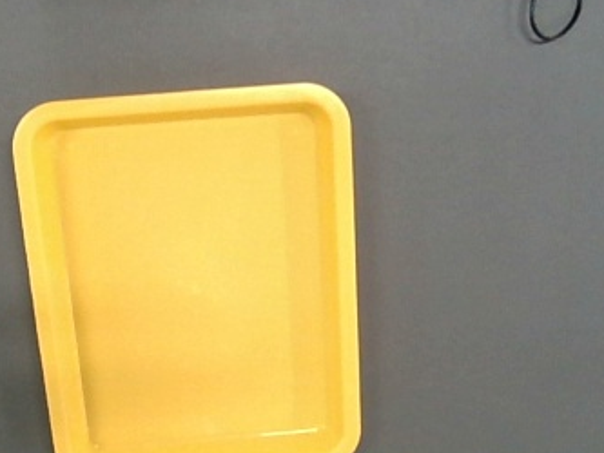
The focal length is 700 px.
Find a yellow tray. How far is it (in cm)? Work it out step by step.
Position in the image: (187, 218)
Edge pixels: (33, 298), (355, 274)
Span in the image = √((355 - 33)² + (298 - 274)²) = 323 px
Physical span ≈ 26.7 cm
Depth = focal length × physical span / span in the image = 700 × 26.7 / 323 = 57.9 cm
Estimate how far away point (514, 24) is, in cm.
56.8
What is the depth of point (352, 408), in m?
0.612
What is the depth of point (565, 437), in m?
0.648
